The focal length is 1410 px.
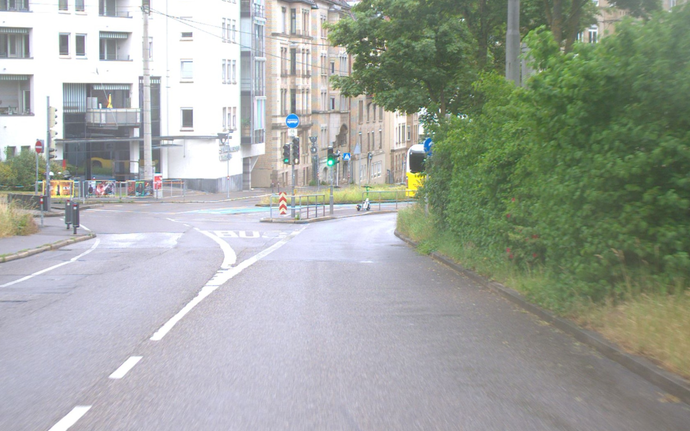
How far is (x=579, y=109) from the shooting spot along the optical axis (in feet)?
51.7

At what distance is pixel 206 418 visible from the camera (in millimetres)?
9637

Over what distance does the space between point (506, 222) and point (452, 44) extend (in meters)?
17.8

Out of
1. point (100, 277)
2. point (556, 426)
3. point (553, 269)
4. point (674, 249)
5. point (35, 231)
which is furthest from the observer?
point (35, 231)

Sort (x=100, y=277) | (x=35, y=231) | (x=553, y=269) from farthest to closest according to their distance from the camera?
1. (x=35, y=231)
2. (x=100, y=277)
3. (x=553, y=269)

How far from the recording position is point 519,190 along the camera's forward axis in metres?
22.6

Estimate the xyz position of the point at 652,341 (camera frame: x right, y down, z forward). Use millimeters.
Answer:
(2644, 1075, 12111)

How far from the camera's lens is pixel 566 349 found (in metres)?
13.7

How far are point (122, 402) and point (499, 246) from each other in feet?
46.2

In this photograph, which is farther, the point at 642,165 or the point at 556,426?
the point at 642,165

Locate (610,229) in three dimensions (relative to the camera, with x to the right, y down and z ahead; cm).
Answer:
(280, 14, 1484)

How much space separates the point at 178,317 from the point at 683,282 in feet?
20.6

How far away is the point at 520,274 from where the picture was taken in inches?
838

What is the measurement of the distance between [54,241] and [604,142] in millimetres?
24214

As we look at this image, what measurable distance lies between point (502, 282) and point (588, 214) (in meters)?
5.96

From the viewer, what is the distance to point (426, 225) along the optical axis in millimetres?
38327

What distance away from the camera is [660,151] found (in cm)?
1456

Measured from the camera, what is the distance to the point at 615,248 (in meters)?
14.6

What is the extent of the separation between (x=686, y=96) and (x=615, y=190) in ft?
3.95

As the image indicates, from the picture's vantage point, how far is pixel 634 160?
14578mm

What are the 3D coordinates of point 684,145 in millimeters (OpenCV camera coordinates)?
(3462, -707, 14345)

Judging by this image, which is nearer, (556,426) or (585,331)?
(556,426)

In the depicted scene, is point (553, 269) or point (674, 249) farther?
point (553, 269)
